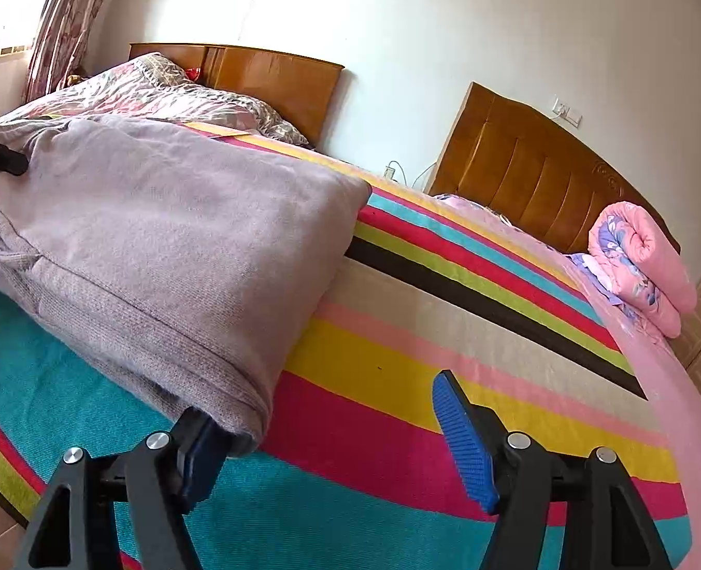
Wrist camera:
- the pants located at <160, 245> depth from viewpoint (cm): 10.5
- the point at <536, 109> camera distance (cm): 126.1
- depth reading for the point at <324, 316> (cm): 18.7
